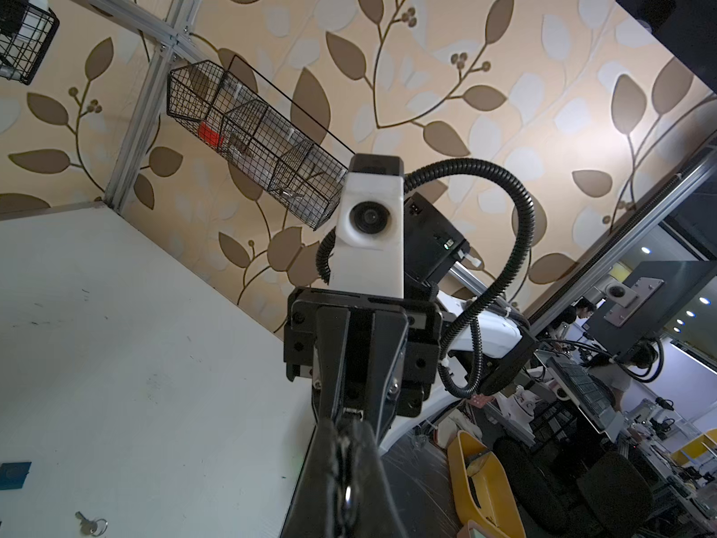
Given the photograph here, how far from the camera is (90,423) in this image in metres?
0.400

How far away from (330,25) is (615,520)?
3.010m

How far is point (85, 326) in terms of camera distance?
1.602 feet

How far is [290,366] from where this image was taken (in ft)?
0.682

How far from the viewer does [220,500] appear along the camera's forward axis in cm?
43.4

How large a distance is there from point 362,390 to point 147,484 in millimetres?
436

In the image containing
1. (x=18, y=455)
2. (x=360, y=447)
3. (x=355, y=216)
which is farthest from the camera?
(x=18, y=455)

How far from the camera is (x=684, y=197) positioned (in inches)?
23.96

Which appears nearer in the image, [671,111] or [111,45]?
[111,45]

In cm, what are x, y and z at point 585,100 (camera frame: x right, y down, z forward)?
(44.6, -31.1, 61.1)

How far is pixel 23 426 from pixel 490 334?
0.610 metres

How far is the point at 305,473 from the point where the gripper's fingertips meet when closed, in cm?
2.4

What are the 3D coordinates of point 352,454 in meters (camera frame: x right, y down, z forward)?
(-0.002, 0.045, 0.078)

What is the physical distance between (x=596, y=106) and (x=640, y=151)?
0.414ft

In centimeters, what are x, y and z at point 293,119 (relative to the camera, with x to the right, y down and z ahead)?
(-14.8, -31.6, 67.3)

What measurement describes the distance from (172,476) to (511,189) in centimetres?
53.5

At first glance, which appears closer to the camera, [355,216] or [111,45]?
[355,216]

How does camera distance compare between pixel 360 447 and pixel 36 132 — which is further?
pixel 36 132

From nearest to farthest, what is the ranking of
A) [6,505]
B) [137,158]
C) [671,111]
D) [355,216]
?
[355,216] → [6,505] → [671,111] → [137,158]

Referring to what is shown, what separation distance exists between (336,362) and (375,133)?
620mm

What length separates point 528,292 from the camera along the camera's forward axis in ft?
2.402

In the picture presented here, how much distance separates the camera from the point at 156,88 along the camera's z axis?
2.218ft

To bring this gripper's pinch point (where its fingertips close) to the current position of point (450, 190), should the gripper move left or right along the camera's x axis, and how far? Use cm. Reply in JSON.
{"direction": "right", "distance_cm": 21.0}

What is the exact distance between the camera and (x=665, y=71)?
0.582 metres

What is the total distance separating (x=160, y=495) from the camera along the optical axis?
39.3cm

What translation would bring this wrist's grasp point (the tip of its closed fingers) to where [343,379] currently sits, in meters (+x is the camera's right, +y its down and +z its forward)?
(-0.003, -0.001, 0.050)

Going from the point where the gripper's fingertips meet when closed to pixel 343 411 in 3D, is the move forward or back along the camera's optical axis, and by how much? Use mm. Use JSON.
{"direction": "forward", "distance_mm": 44}
